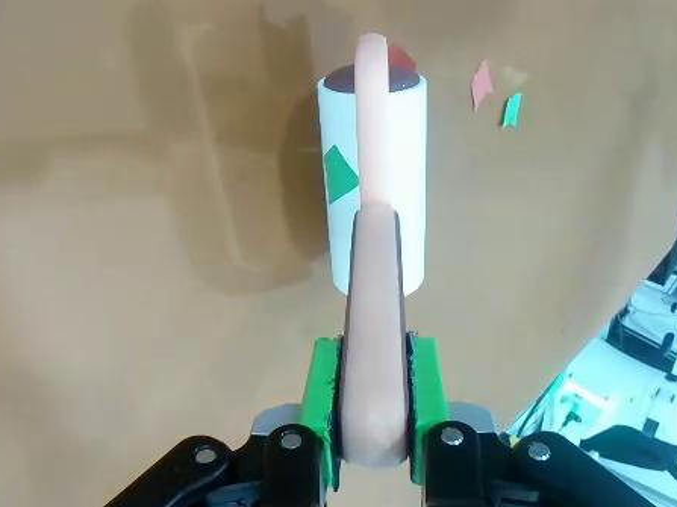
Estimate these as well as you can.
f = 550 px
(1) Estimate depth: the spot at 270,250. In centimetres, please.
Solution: Close to 26.7 cm.
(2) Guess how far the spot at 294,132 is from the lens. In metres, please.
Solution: Roughly 0.253 m.
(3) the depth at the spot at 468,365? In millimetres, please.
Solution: Its depth is about 442 mm.
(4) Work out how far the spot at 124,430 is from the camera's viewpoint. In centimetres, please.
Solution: The camera is 24.2 cm from the spot at 124,430.
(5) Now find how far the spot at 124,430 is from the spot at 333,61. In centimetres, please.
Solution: Around 20.4 cm.
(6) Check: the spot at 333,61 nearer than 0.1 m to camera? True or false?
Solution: false
